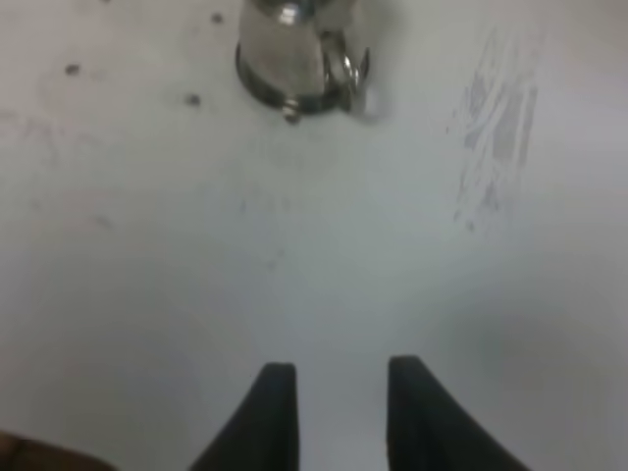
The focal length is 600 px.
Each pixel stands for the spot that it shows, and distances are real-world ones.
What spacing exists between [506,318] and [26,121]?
13.25 inches

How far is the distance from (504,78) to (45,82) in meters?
0.320

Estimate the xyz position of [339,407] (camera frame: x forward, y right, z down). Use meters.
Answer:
(0.342, 0.013, 0.098)

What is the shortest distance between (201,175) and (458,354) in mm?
198

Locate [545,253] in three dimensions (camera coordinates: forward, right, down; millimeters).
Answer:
(380, 144, 11)

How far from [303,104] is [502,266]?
167 millimetres

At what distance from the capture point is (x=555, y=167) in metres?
0.403

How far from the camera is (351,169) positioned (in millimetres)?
398

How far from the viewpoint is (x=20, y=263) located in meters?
0.368

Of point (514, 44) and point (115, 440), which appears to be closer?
point (115, 440)

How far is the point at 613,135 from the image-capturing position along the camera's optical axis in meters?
0.412

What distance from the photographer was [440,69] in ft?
1.406

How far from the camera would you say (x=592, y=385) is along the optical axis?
35.1 cm

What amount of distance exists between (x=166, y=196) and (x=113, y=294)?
70 mm

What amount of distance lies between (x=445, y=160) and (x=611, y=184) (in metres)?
0.109

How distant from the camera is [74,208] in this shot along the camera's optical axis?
382mm

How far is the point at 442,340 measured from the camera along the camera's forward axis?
1.175 feet

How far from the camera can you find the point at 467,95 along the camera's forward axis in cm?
42.1

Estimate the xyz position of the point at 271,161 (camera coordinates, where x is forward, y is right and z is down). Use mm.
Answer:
(398, -30, -50)
